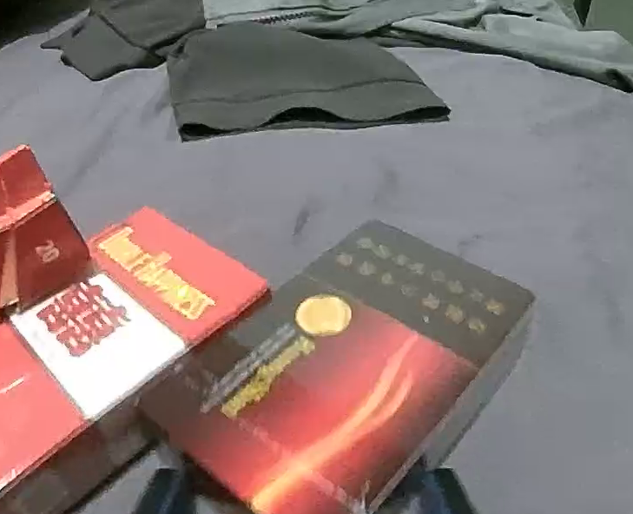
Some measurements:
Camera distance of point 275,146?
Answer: 227mm.
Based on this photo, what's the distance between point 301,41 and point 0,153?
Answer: 181mm.
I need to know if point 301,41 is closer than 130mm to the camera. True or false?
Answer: False.
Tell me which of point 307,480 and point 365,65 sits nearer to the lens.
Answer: Point 307,480.
